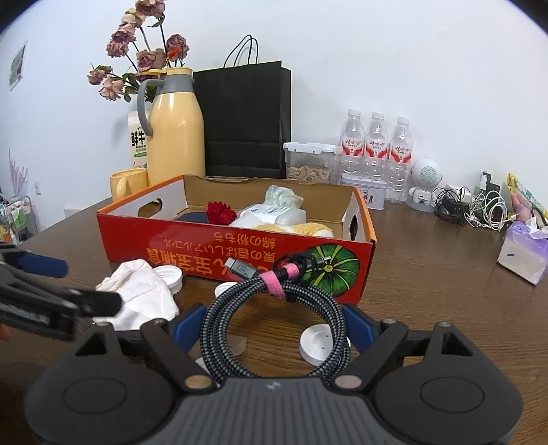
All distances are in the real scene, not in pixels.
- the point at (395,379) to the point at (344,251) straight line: 6.6 in
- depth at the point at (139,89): 15.6 in
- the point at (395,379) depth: 2.1 in
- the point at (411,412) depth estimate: 1.6 in
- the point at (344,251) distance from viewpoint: 8.5 in
